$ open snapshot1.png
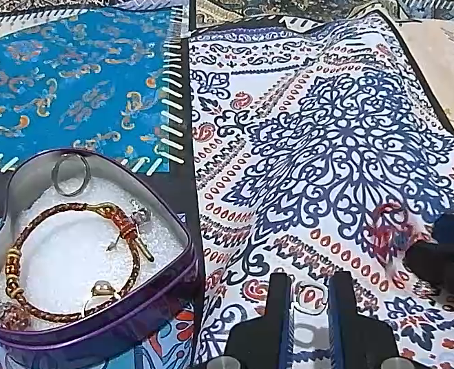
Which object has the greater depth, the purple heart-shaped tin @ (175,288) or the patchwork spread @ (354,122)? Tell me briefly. The patchwork spread is further.
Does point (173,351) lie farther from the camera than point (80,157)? no
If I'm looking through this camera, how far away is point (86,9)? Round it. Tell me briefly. I'd estimate 47 cm.
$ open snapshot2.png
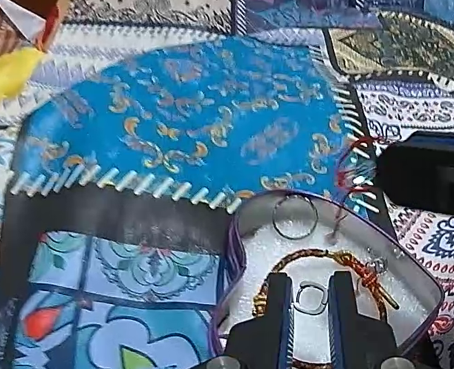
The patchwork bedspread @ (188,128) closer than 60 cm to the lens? yes
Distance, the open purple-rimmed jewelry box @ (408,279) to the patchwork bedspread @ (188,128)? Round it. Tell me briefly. roughly 16 cm
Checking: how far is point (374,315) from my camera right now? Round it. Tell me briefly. Depth: 17 cm.
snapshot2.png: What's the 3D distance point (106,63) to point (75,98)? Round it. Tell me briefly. Close to 22 cm.
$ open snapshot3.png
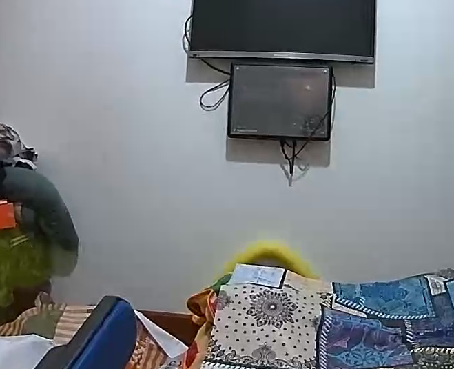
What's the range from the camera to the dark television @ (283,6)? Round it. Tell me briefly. It's roughly 156 cm from the lens.
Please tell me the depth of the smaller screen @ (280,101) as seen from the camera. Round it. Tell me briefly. 159 cm from the camera.
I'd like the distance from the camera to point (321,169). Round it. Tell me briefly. Roughly 167 cm from the viewpoint.
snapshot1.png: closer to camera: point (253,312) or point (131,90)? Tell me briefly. The nearer one is point (253,312).
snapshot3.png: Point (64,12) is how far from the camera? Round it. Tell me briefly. Around 177 cm.
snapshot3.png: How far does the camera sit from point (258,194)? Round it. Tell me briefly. 172 cm, roughly.
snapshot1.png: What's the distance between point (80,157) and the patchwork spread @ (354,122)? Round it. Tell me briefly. Around 14 cm, point to point.
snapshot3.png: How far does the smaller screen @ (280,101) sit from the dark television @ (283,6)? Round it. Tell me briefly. It comes to 38 cm.
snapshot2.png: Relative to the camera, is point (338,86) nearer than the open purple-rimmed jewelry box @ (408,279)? no
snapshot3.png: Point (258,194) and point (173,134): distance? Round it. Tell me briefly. roughly 43 cm
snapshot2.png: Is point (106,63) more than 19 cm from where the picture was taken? yes
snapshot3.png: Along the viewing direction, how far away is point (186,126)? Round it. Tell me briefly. Depth: 173 cm.
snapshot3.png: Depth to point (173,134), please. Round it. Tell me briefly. Maybe 174 cm.
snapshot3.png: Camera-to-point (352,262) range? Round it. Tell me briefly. That's 169 cm.
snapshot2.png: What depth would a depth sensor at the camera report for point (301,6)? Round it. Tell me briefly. 60 cm.
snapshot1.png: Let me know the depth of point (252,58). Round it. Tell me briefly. Point (252,58) sits about 31 cm away.
